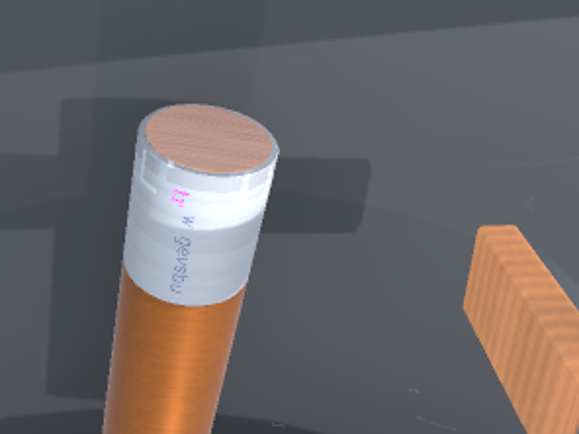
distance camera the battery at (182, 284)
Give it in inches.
3.9 inches

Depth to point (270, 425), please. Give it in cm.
15.5 centimeters

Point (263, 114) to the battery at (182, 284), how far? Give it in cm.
3.0 centimeters

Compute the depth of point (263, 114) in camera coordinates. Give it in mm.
107 millimeters

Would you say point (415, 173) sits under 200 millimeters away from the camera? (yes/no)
yes

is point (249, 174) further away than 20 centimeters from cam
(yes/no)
no

